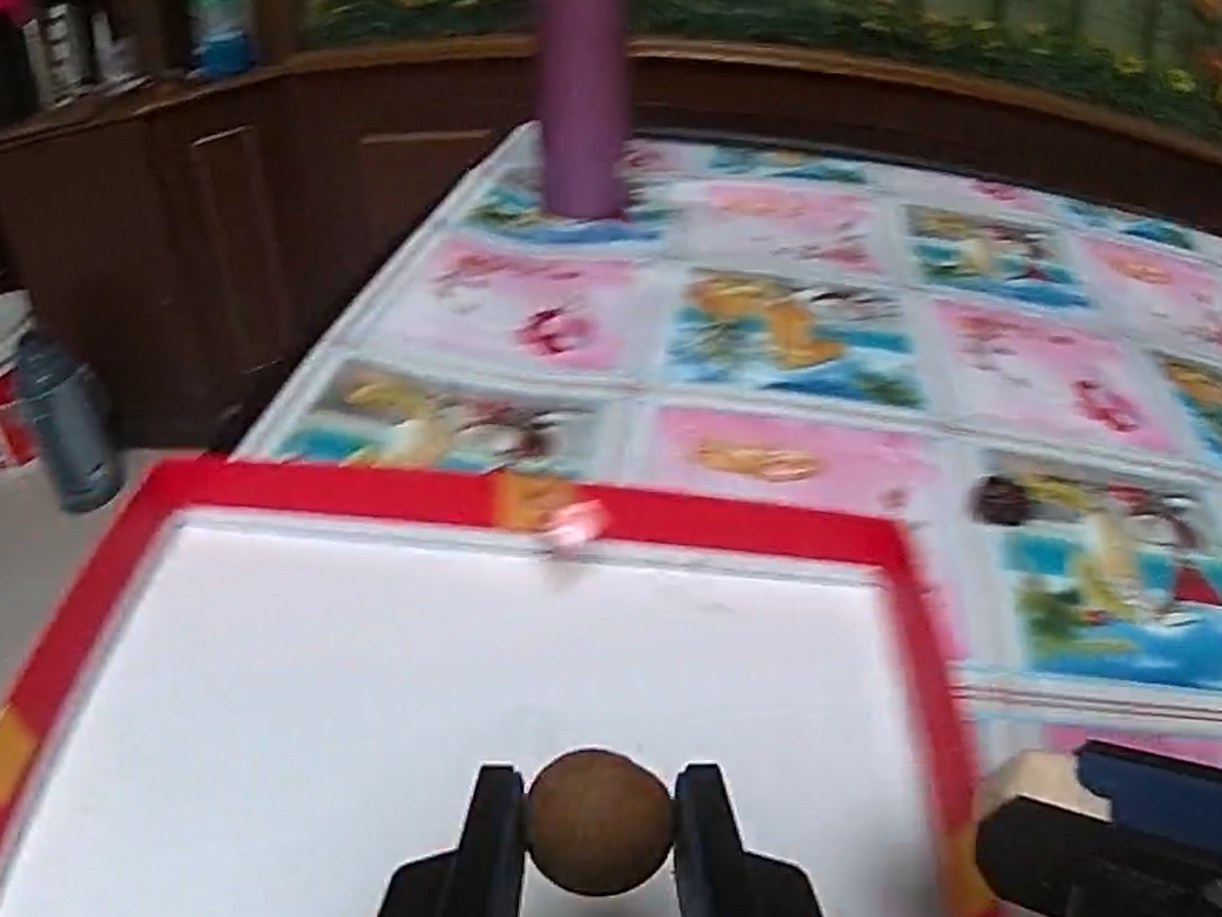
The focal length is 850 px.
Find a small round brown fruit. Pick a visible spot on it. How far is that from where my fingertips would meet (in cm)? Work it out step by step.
Where the fingertips would meet: at (590, 803), depth ≈ 13.1 cm
Small round brown fruit: at (597, 821), depth ≈ 10.8 cm
Ahead = object depth − fingertip depth = 10.8 − 13.1 = -2.3 cm
Right of the fingertips ≈ 0.1 cm
Down from the fingertips ≈ -0.4 cm
Total distance = √(ahead² + right² + down²) = √((-2.3)² + 0.1² + (-0.4)²) = 2.3 cm
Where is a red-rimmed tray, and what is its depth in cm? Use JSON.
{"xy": [925, 624], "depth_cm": 23.9}
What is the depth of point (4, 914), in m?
0.17
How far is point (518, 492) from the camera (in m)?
0.27
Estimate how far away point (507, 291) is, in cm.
43.9
